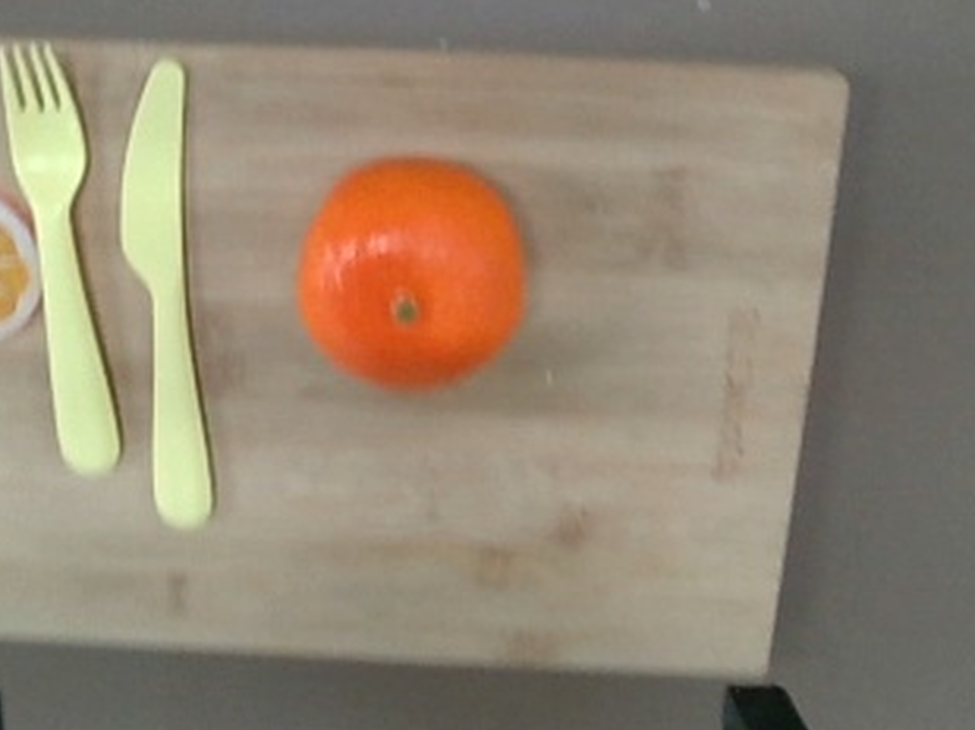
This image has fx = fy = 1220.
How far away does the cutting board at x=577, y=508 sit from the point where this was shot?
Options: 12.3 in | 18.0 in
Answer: 18.0 in
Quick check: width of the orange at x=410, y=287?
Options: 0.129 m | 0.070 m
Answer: 0.070 m
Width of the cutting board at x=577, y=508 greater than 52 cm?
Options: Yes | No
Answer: No
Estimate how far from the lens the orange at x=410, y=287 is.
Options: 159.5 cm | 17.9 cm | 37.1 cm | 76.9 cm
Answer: 37.1 cm
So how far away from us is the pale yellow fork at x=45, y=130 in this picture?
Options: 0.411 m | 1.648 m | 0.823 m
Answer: 0.411 m
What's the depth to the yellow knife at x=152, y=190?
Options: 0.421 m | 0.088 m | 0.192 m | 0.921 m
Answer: 0.421 m
